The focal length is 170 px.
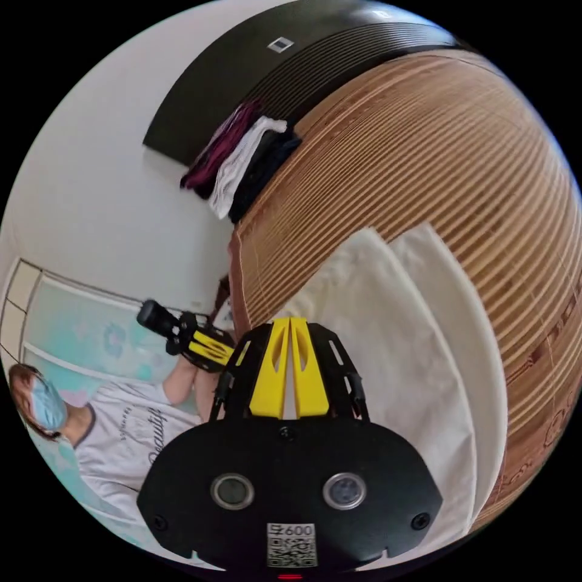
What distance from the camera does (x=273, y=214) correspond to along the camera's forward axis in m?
0.401

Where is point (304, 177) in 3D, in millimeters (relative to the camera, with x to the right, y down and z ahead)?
(40, -288, 342)

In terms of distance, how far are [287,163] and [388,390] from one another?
23.35 inches

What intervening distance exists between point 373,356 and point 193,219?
1.510 metres

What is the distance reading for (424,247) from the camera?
0.125 meters

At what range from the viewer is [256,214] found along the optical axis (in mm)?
483

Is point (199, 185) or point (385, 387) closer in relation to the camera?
point (385, 387)

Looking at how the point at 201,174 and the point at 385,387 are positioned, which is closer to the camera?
the point at 385,387

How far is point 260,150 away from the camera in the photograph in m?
0.419

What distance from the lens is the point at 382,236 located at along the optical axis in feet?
0.586

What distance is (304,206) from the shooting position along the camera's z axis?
315mm

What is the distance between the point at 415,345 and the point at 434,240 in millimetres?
98

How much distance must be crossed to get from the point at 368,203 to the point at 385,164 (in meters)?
0.085

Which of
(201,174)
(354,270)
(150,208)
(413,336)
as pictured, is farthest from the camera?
(150,208)

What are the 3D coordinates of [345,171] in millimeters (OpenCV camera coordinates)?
(106, -235, 251)

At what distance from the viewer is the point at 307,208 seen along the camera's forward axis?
30.5cm

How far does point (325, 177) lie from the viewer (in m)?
0.288

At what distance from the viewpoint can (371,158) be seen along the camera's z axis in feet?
0.685

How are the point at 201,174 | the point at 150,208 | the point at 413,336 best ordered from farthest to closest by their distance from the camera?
the point at 150,208 > the point at 201,174 > the point at 413,336

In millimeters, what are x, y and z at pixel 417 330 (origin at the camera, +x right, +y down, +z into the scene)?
(106, 24, 115)

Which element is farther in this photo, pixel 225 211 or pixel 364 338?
pixel 225 211

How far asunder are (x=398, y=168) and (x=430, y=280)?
189mm

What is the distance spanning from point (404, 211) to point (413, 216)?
17mm
